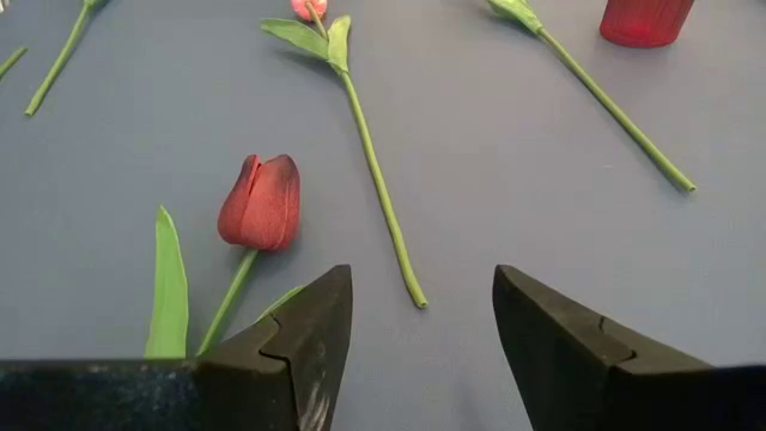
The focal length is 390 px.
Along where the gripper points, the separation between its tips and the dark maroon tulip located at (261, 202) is 6.5 cm.
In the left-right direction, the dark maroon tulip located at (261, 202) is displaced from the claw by 6.7 cm to the left.
